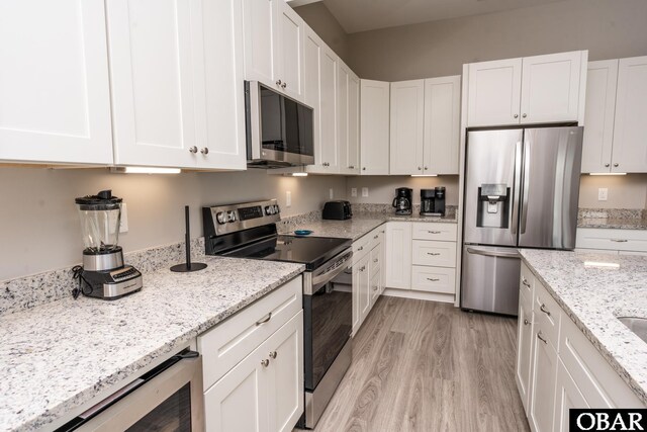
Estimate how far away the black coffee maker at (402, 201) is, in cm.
388.1
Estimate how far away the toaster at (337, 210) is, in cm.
338.1
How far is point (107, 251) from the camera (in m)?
1.19
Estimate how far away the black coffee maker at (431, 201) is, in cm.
376.4
